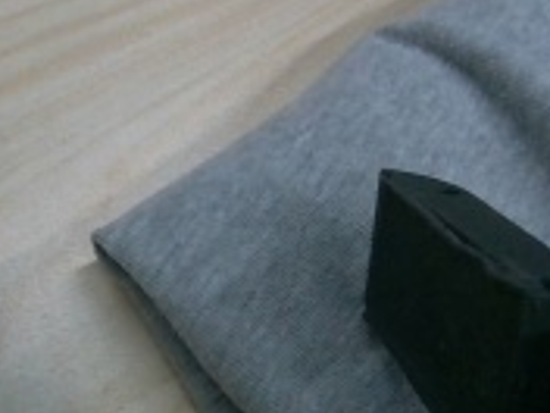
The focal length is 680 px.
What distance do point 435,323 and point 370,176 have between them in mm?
34

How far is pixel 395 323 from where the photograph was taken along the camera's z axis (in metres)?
0.096

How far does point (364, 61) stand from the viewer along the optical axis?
143 mm

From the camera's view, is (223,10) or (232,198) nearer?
(232,198)

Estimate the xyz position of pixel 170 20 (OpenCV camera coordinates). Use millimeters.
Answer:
(-25, -44, 157)

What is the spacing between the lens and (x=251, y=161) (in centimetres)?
11.3

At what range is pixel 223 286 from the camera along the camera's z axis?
0.389 feet

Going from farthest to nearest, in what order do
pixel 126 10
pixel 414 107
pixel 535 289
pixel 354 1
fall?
pixel 354 1, pixel 126 10, pixel 414 107, pixel 535 289

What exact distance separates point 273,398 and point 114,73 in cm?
7.5

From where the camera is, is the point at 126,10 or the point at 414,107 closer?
the point at 414,107

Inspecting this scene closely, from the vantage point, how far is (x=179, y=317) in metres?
0.116

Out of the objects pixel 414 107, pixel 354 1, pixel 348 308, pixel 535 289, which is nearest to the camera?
pixel 535 289

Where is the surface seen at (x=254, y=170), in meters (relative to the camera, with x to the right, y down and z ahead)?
(-0.004, -0.006, 0.112)

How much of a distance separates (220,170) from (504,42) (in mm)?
67

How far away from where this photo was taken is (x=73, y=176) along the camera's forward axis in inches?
5.06

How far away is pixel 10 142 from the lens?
12.6 centimetres

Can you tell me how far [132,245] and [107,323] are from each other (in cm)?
1.5

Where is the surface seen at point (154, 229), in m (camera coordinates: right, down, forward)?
(-0.021, 0.004, 0.119)

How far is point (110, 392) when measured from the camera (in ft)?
0.372

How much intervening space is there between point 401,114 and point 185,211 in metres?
0.041

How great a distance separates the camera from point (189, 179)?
0.125 metres

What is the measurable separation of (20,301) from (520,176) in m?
0.088

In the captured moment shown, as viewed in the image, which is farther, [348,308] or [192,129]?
[192,129]
